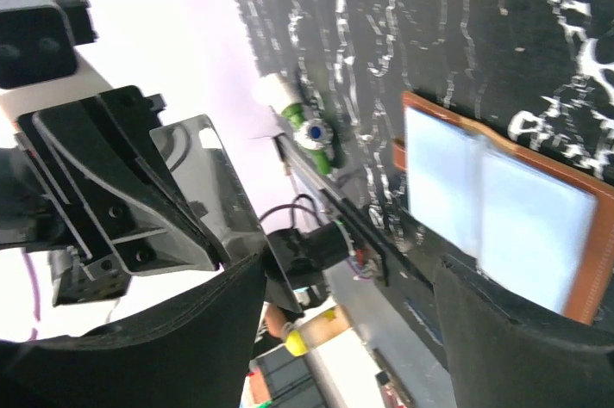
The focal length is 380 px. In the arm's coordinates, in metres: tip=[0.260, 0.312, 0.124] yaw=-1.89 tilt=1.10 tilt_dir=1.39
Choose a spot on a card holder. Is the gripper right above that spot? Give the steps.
Card holder: at (572, 300)
Spot straight below the gripper: (535, 169)
Error right in the image ≈ 0.055 m
Error up in the image ≈ -0.054 m
Image right, in the arm's axes = (cos(yaw), sin(yaw)) = (cos(-1.89), sin(-1.89)) = (-0.314, -0.949)
Image up, in the arm's axes = (-sin(yaw), cos(yaw)) = (0.949, -0.314)
Move = error right × image right + error up × image up = 0.055 × (-0.314, -0.949) + (-0.054) × (0.949, -0.314) = (-0.069, -0.035) m
Goal = tip + move = (0.260, 0.312) + (-0.069, -0.035) = (0.191, 0.277) m
Distance to move = √((-0.069)² + (-0.035)²) = 0.077 m
Lined up (within 0.02 m)? 0.077 ≥ 0.02, so no
